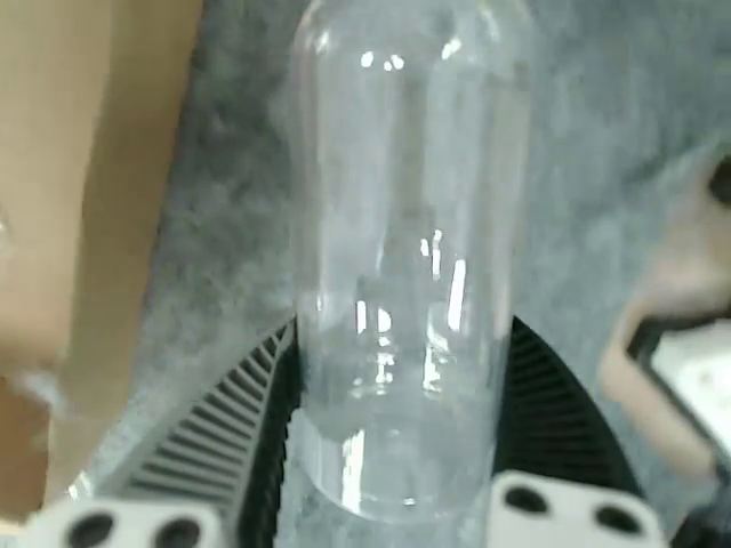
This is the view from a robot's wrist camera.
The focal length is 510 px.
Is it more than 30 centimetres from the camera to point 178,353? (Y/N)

N

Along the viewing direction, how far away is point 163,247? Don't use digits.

sixteen centimetres

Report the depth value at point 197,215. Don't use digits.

fifteen centimetres

